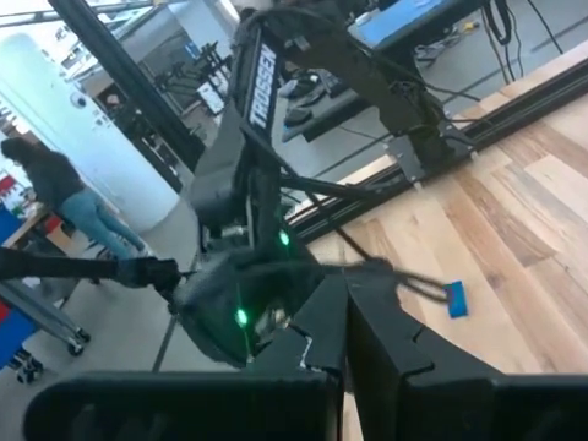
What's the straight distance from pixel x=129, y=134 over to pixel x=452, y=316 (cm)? 471.6
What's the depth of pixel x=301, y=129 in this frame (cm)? 119.7
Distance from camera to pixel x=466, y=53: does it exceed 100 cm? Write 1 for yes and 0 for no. 1
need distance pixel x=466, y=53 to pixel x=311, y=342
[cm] 393.0
